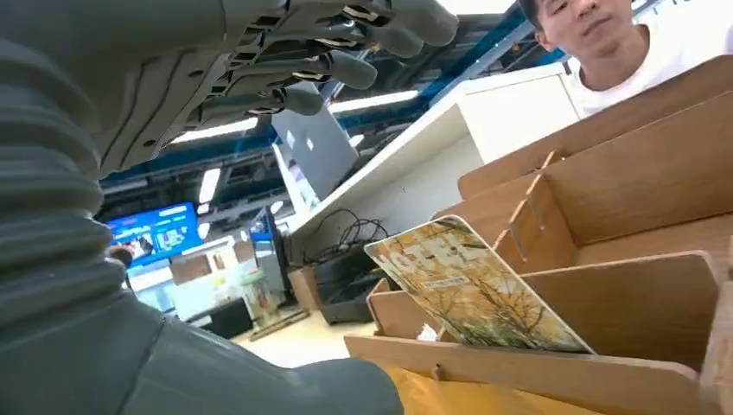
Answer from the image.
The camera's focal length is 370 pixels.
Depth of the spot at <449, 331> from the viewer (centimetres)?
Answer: 14.7
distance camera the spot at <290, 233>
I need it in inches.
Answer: 46.8
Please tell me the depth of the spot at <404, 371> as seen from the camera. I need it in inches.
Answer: 7.3
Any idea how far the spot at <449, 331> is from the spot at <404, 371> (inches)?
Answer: 2.1
